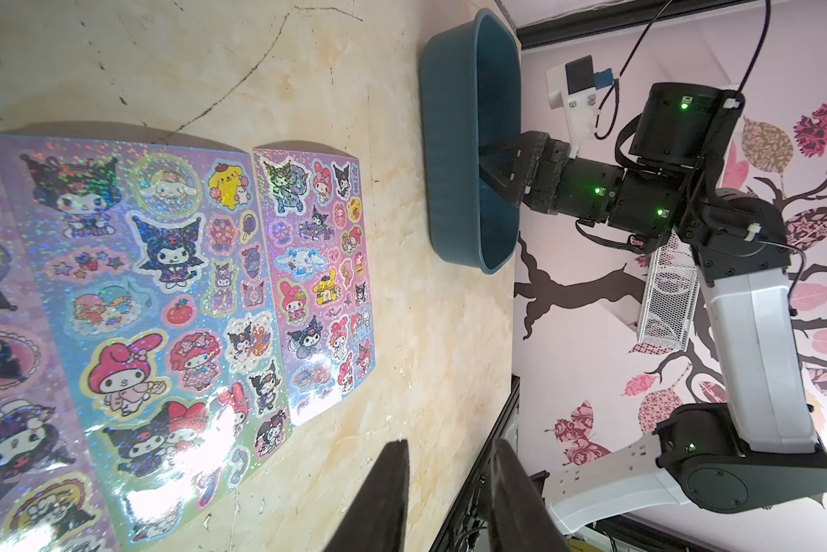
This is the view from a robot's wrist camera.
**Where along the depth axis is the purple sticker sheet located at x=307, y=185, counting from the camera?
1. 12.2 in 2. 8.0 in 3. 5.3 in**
2.

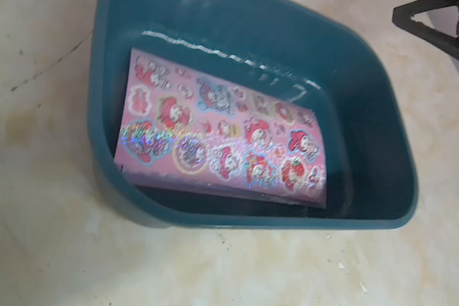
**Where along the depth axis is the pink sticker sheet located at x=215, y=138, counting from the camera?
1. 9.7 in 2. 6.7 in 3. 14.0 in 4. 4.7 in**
1.

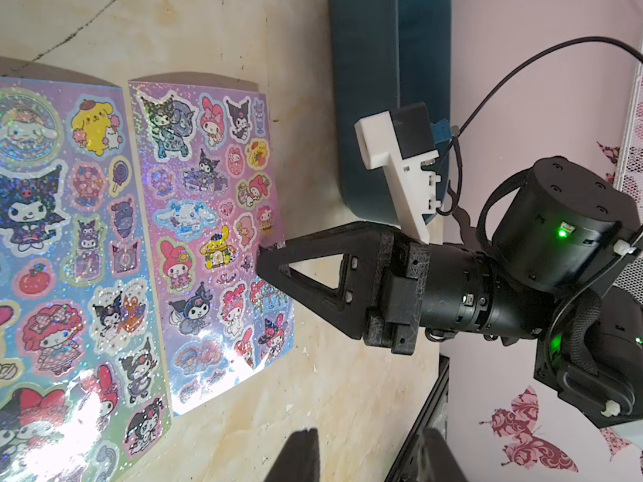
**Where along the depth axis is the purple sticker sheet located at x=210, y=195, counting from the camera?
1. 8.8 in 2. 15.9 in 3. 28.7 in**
1.

